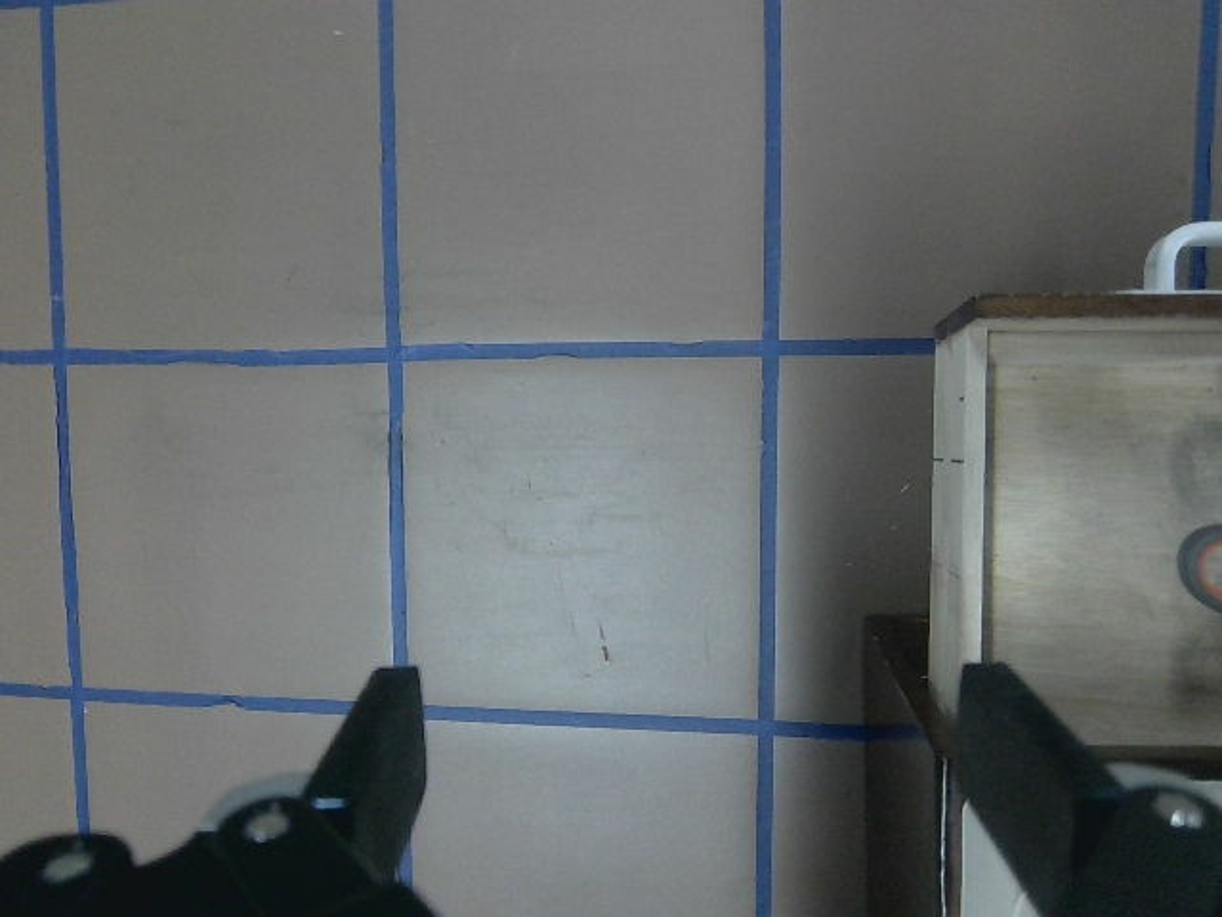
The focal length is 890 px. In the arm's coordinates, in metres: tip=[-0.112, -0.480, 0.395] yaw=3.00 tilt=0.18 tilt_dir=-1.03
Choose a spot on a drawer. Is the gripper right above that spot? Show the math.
Drawer: pixel (1070, 516)
Where the gripper would land: (735, 476)
Error right in the image ≈ 0.154 m
Error up in the image ≈ -0.007 m
Image right, in the arm's axes = (cos(yaw), sin(yaw)) = (cos(3.00), sin(3.00)) = (-0.990, 0.141)
Image up, in the arm's axes = (-sin(yaw), cos(yaw)) = (-0.141, -0.990)
Move = error right · image right + error up · image up = 0.154 · (-0.990, 0.141) + (-0.007) · (-0.141, -0.990) = (-0.151, 0.029) m
Target = tip + move = (-0.112, -0.480) + (-0.151, 0.029) = (-0.263, -0.451) m
Length of the move = √((-0.151)² + 0.029²) = 0.154 m
Lined up (within 0.02 m)? 0.154 ≥ 0.02, so no
